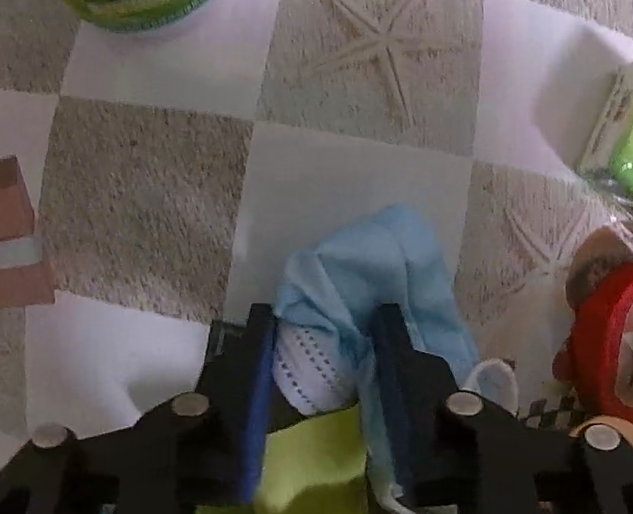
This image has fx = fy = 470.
- the desk located at (142, 150) depth (from camera): 13.0 cm
- deeper of pixel (249, 254) and pixel (445, 371): pixel (249, 254)
- lens-to-yellow-green cloth located at (322, 511) distance: 12.2 cm
- viewer distance to the crumpled blue face mask located at (367, 276): 12.2 cm
- pixel (598, 415) distance from viewpoint: 13.2 cm
- distance from camera to pixel (83, 272): 13.2 cm
- pixel (115, 304) distance to camera: 13.3 cm
- pixel (396, 250) distance from viewpoint: 12.2 cm
